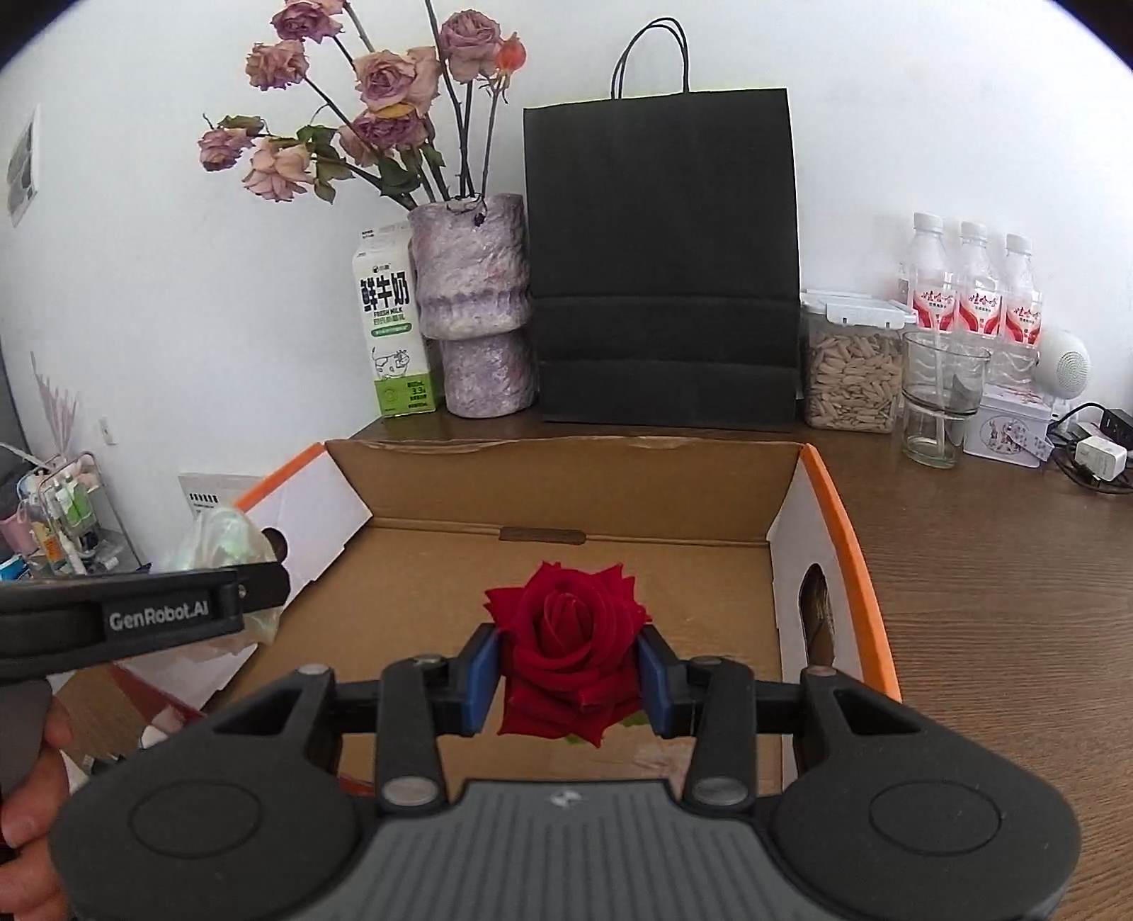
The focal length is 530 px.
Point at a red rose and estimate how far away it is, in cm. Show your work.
Location: (568, 628)
Edge pixels: (564, 736), (568, 569)
Span in pixels = √((568 - 564)² + (736 - 569)²) = 167 px
True span ≈ 4.4 cm
Distance from the camera = focal length · true span / span in pixels = 530 · 4.4 / 167 = 14.0 cm
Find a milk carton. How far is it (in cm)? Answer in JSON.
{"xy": [403, 359], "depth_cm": 58.5}
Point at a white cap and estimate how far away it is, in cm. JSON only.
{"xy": [926, 222], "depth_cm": 38.5}
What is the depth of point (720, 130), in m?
0.36
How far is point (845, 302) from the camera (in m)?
0.42
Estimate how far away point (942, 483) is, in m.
0.36
